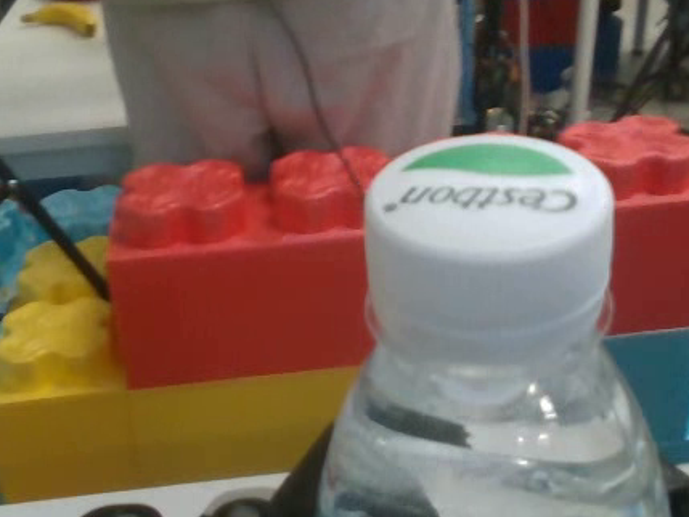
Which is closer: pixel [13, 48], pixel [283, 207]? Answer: Pixel [283, 207], by the look of it.
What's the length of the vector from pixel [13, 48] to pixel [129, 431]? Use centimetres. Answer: Roughly 100.6cm in a straight line.
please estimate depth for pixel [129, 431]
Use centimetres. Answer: Around 98.5cm.
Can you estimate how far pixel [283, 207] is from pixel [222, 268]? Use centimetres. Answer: About 8.6cm.
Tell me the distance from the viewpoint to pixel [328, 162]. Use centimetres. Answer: The depth is 98.8cm.
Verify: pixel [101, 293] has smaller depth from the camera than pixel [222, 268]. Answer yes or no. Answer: no
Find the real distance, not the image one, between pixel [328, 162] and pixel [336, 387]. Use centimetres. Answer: Roughly 23.2cm in a straight line.
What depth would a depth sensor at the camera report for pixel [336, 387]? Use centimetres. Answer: 100.1cm or so.
